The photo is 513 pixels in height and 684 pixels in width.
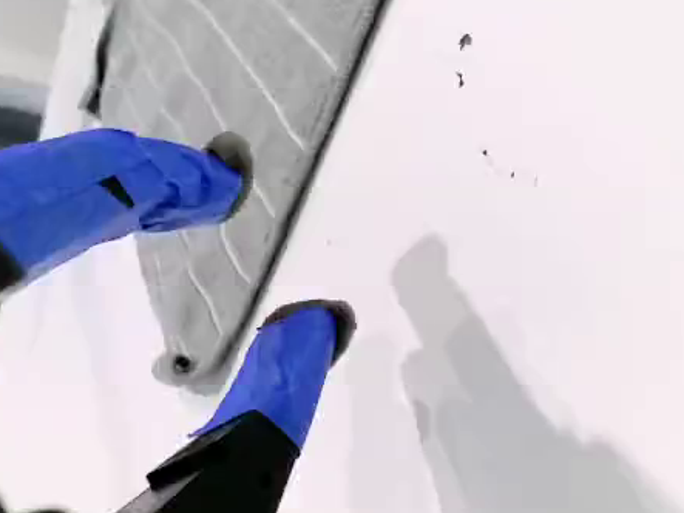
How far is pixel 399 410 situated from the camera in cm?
16.0

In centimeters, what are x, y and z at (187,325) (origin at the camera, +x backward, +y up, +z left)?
(-26.6, -2.6, 5.8)

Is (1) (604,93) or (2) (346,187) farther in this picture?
(2) (346,187)

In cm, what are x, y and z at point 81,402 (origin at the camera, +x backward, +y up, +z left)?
(-38.7, -7.8, 14.0)

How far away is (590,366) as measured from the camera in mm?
119

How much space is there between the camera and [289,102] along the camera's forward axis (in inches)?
8.61

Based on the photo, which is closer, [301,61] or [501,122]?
[501,122]

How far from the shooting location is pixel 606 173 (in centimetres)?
12.1

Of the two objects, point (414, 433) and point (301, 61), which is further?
point (301, 61)

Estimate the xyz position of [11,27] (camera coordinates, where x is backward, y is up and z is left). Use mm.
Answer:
(-1150, 370, 531)

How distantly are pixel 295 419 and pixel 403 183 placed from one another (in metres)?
0.076

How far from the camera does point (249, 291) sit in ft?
0.734

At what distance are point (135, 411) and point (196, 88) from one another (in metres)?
0.141

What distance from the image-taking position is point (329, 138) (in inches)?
7.92

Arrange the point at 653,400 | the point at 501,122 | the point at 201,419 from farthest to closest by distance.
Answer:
the point at 201,419 → the point at 501,122 → the point at 653,400

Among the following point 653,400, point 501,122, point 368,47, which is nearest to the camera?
point 653,400

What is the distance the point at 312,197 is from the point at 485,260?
7.5 centimetres

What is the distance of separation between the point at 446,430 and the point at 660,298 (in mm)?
55

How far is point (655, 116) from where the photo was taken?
114 millimetres

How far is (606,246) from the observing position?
0.391ft

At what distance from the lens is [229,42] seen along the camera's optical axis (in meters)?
0.271

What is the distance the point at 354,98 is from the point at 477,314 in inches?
3.10

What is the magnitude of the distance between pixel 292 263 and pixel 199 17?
150mm
